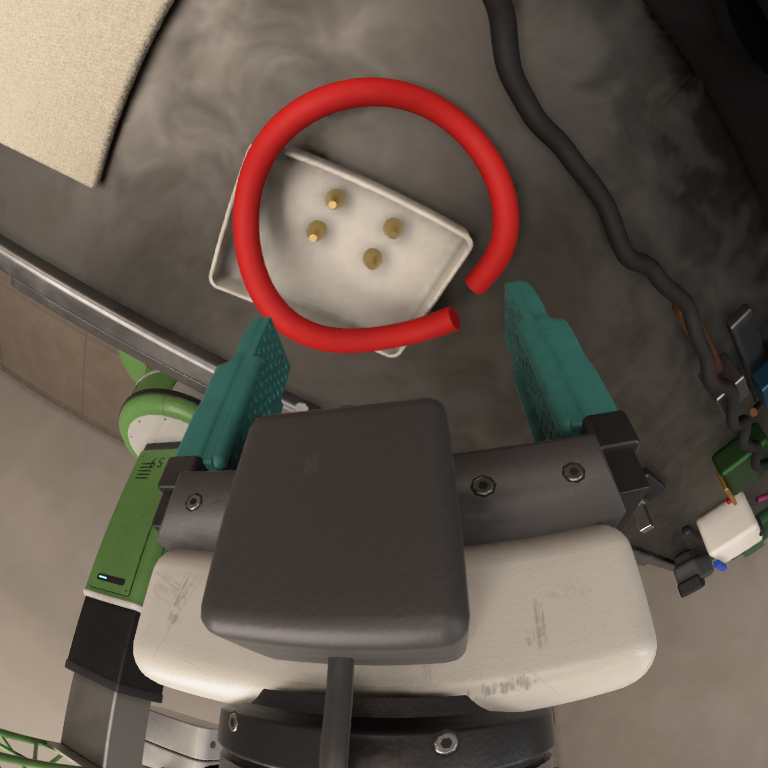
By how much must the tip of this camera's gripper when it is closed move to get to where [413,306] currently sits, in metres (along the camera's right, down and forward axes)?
(0.023, -0.044, 0.175)

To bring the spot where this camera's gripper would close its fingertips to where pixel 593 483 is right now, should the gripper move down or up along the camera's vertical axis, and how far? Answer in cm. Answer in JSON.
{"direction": "down", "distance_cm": 4.2}

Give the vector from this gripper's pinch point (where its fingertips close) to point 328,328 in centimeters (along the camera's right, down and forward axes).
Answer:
(-4.5, -1.9, 13.4)

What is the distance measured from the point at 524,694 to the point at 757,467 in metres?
0.695

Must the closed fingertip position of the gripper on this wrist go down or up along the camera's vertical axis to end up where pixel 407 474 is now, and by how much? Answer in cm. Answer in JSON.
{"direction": "down", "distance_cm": 3.5}

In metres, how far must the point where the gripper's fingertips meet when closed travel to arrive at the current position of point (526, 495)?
0.105

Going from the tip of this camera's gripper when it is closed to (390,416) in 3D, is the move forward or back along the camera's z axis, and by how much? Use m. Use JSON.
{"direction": "back", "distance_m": 0.102}

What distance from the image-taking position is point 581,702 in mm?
1949

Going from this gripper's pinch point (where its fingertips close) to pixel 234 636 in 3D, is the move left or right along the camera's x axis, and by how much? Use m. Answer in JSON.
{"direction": "left", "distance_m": 0.019}

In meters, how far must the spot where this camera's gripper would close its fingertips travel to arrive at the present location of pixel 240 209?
0.162

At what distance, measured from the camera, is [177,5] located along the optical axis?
153 mm

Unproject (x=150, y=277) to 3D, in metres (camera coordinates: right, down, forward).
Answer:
(-0.222, -0.101, 0.311)

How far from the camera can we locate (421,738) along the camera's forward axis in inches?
1.31

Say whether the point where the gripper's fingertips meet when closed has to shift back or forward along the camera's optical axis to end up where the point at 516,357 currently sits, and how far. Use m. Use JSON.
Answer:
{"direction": "back", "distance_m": 0.019}

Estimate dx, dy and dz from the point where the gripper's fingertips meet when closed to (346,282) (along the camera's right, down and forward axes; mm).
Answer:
(-34, -62, 161)

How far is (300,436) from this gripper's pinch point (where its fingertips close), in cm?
10.8

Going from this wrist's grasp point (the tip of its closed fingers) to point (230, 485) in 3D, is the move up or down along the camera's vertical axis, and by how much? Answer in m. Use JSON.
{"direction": "down", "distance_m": 0.046}

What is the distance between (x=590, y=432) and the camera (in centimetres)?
8.1

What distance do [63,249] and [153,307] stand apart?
4.96 inches

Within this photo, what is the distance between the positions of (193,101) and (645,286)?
1.398 ft
